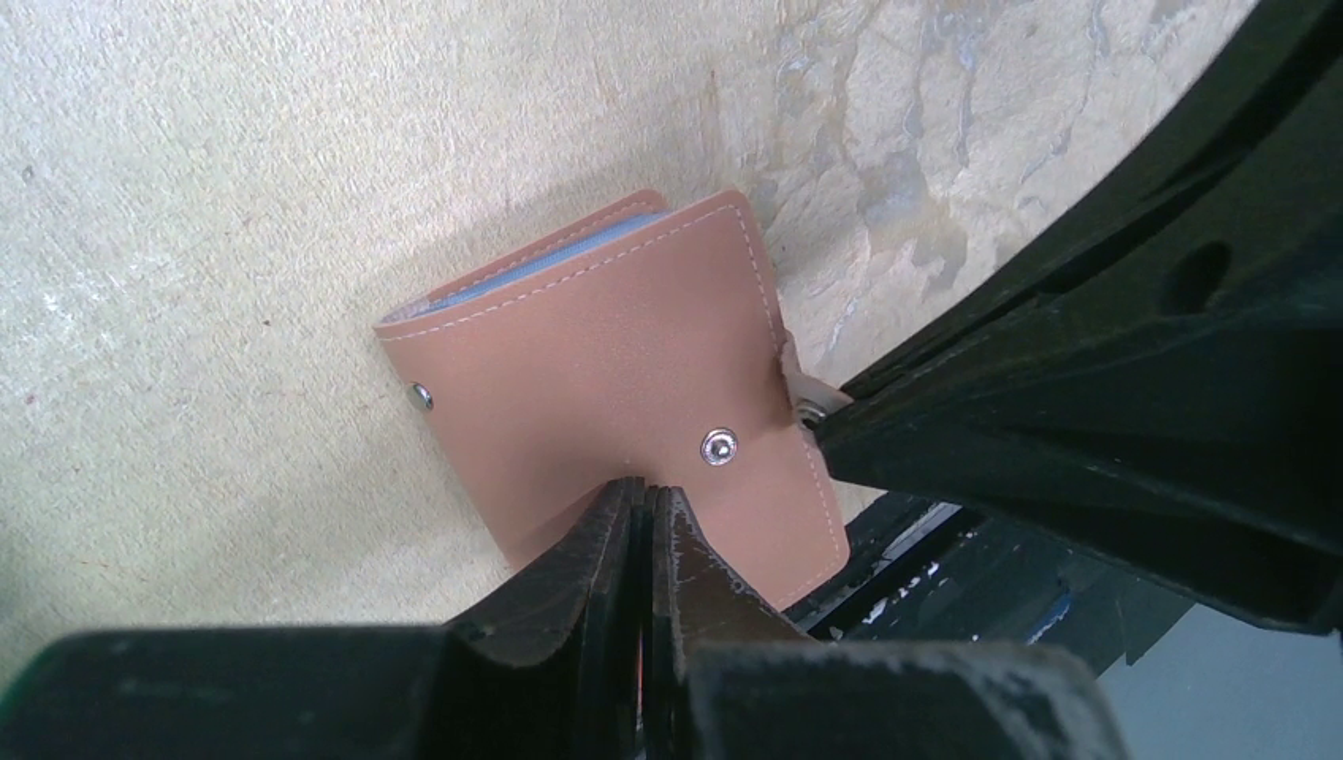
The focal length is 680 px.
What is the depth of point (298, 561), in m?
0.149
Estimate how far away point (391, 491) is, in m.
0.154
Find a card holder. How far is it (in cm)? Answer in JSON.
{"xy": [594, 363], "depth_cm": 13.8}
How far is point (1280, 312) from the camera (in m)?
0.069
